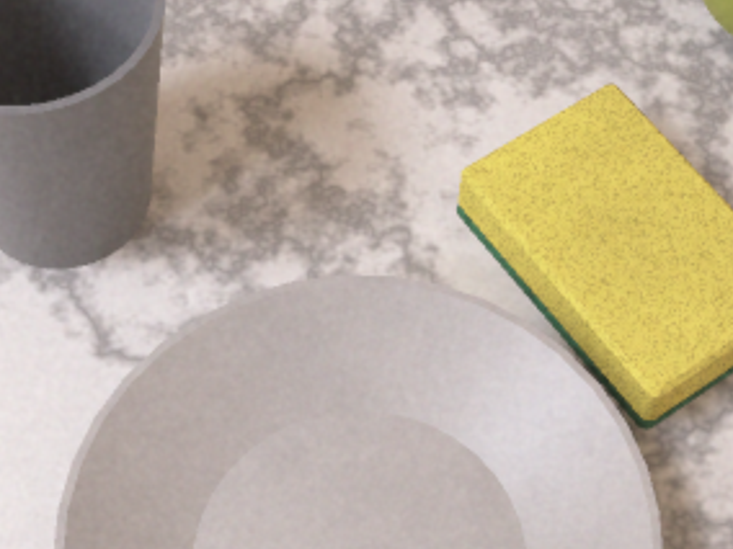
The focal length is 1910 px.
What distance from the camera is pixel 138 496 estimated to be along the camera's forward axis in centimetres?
61.3

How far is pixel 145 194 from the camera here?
0.666 m

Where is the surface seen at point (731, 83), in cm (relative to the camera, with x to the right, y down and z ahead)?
(13.8, -7.2, 71.6)

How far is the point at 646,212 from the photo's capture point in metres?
0.653

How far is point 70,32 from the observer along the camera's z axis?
0.657m

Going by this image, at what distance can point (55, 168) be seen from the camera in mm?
601

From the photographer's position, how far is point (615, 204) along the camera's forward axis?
655mm

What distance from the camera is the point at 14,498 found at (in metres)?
0.626

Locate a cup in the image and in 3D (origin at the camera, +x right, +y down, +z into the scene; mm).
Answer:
(29, 39), at (-115, -80, 659)

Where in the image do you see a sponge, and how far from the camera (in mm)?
(631, 253), 645 mm

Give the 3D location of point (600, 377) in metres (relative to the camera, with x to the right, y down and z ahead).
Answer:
(0.079, 0.035, 0.648)

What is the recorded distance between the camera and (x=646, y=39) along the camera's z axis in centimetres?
72.6
